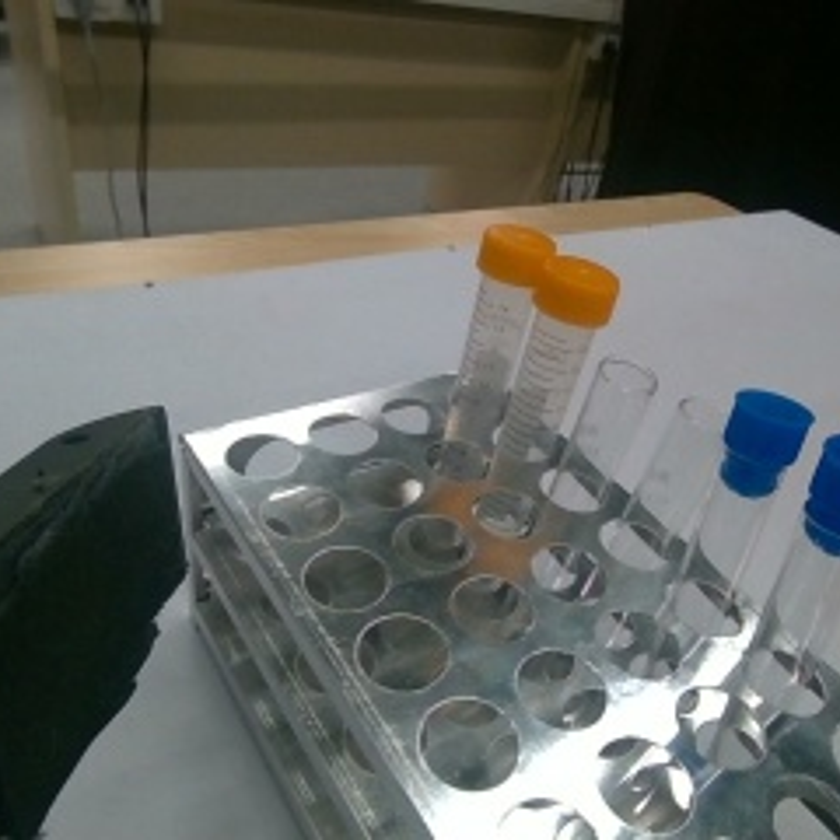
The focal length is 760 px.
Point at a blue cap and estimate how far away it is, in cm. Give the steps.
Location: (768, 425)
Edges: (748, 494), (777, 396)
Size in pixels = √((777 − 748)² + (494 − 396)²) = 102 px
True size ≈ 2.2 cm
Depth = focal length × true size ÷ size in pixels = 760 × 2.2 ÷ 102 = 16.4 cm
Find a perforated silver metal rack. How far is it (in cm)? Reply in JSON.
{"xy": [481, 701], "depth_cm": 15.0}
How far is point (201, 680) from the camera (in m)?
0.224
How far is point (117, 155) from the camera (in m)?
1.462
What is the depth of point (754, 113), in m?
1.467
